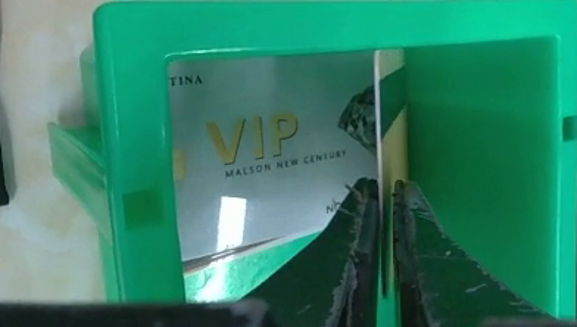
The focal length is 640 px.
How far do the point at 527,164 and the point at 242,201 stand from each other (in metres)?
0.08

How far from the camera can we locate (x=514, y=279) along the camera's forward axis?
180 mm

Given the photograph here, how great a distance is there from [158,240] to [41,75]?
0.08 meters

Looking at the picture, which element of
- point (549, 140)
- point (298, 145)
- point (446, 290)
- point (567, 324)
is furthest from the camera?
point (298, 145)

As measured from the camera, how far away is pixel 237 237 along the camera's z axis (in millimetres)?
184

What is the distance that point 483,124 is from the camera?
18.0 centimetres

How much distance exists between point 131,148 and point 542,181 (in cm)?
10.8

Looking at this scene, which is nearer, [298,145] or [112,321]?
[112,321]

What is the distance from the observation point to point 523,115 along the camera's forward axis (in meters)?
0.17

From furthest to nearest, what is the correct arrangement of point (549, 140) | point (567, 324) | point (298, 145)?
point (298, 145) → point (549, 140) → point (567, 324)

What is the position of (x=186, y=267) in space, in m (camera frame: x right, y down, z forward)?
(-0.027, 0.028, 0.180)

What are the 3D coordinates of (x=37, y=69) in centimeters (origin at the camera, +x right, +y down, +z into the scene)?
(-6.5, -2.5, 17.8)

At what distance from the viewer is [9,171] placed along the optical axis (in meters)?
0.18

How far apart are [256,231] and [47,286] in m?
0.06

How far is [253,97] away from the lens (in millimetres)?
178

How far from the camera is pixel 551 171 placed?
0.16 meters

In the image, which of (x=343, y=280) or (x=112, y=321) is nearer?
(x=112, y=321)

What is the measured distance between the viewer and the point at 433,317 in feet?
0.24

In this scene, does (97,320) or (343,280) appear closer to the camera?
(97,320)

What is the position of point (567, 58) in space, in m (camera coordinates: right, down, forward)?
(0.073, -0.027, 0.156)

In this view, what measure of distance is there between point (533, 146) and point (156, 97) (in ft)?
0.34

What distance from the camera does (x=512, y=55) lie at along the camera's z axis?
0.540ft

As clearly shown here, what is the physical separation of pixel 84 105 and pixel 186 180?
0.123 ft
